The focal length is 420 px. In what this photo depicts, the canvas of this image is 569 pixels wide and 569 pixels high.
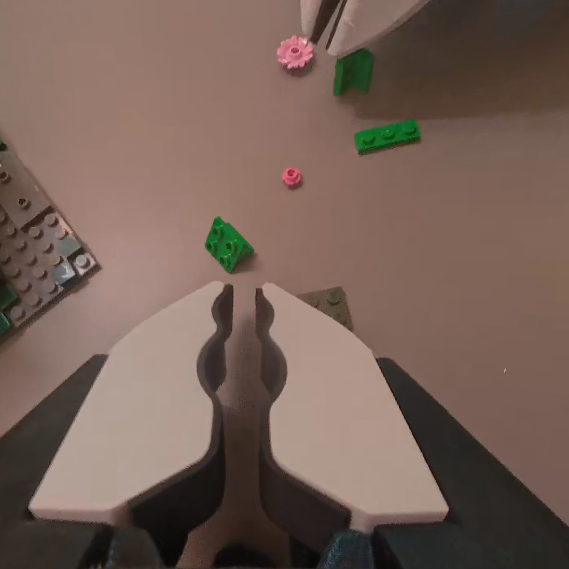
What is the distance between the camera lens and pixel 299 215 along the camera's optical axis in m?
0.169

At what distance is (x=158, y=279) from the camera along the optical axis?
162 millimetres

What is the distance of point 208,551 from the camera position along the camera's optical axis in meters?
0.132

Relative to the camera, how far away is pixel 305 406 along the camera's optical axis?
0.081 meters

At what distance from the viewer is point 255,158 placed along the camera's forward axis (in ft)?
0.581

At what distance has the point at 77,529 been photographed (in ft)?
0.181

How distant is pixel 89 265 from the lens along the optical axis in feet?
0.529

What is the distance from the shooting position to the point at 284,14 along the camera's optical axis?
19.8cm

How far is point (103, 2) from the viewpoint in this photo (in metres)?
0.204

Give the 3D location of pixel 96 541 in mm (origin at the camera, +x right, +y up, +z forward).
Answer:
(-27, -37, 54)
